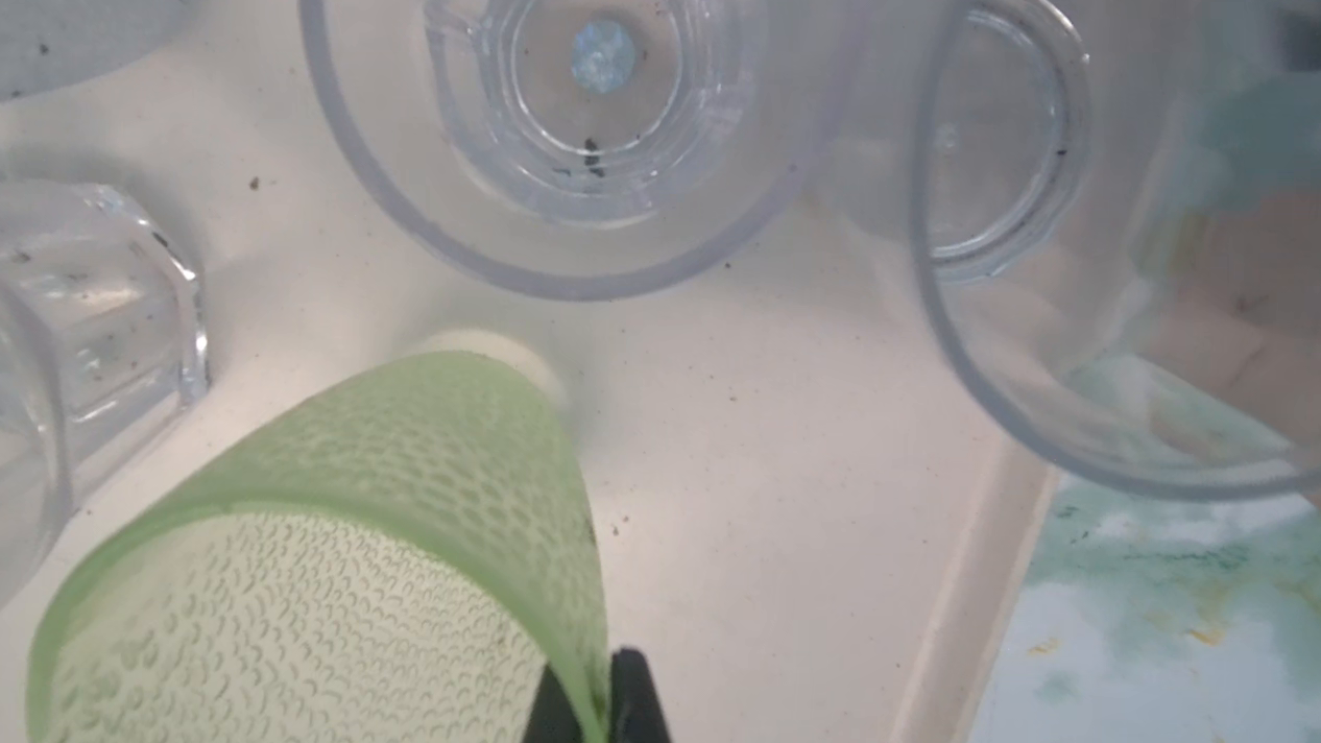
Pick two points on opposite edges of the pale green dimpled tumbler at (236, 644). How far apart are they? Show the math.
Physical size ≈ 6.9 cm
Edge pixels: (34, 644), (606, 644)
Apparent size = 606 - 34 = 572 px
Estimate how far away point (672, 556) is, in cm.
17.2
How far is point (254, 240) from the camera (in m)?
0.160
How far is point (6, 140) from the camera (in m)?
0.156
